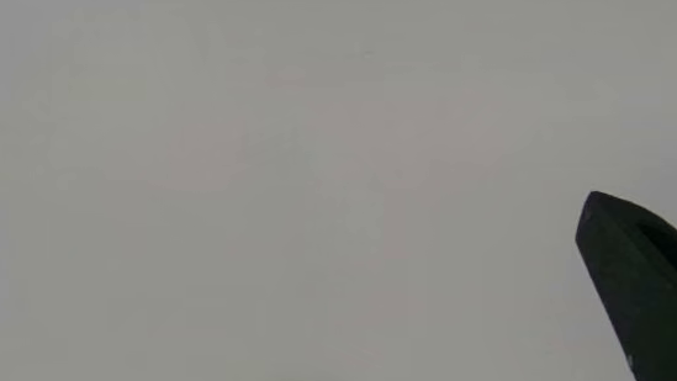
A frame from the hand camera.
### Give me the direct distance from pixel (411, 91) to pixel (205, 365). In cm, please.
approx 13.6 centimeters

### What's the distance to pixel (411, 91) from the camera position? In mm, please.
Approximately 298 millimeters.

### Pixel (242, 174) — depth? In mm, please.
I'd say 266 millimeters.

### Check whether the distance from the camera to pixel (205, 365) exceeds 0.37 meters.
no

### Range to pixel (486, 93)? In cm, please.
29.6 centimeters.

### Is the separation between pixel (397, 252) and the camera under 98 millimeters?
no

